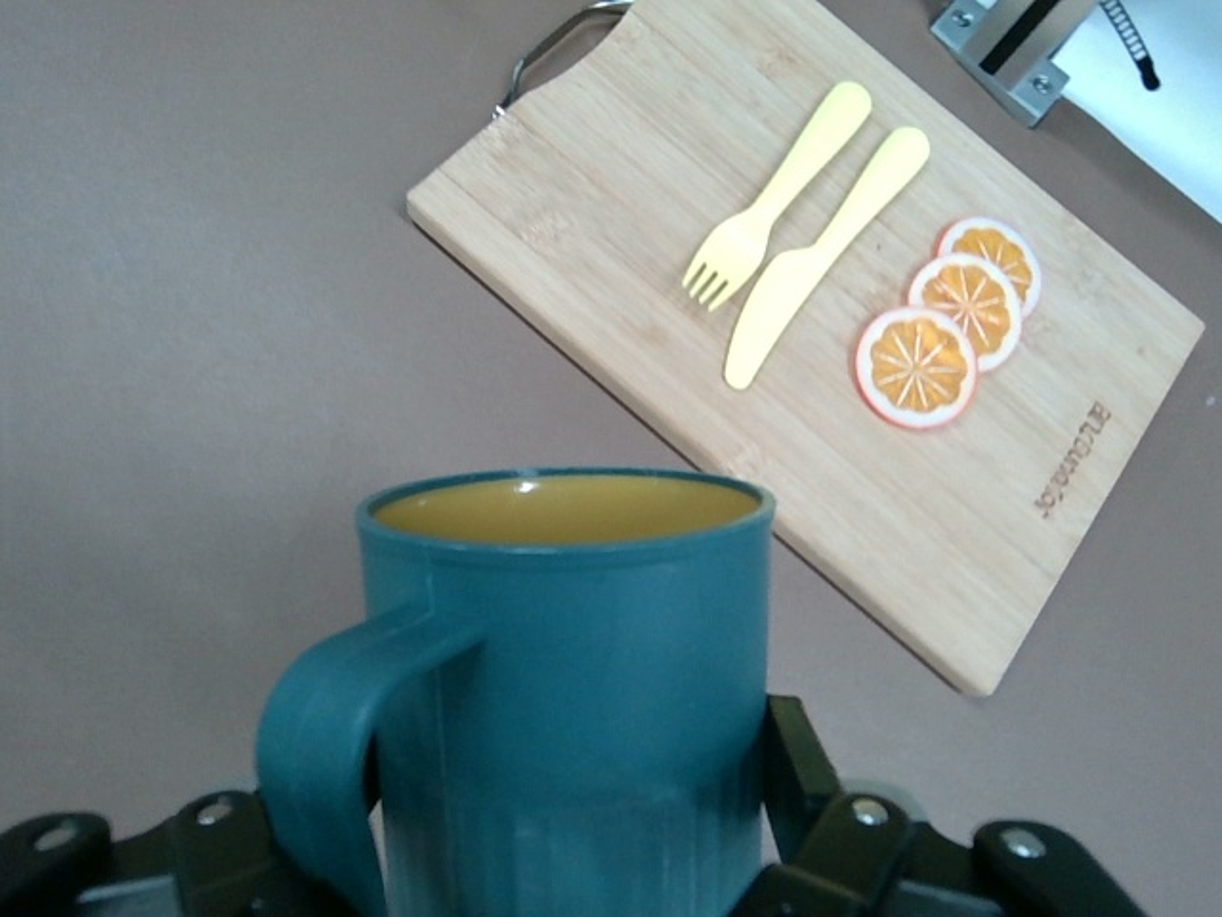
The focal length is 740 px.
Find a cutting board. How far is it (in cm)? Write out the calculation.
Position in the image: (579, 205)
Opposite edges: (569, 69), (1093, 518)
Size in pixels = sqrt((1093 - 569)^2 + (518 - 69)^2) = 690 px
Real size: about 32.1 cm
Distance = focal length * real size / size in pixels = 740 * 32.1 / 690 = 34.4 cm
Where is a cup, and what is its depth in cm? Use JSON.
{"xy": [545, 698], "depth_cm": 10.7}
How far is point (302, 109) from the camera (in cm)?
33.5
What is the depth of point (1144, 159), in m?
0.431
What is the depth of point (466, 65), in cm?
35.6
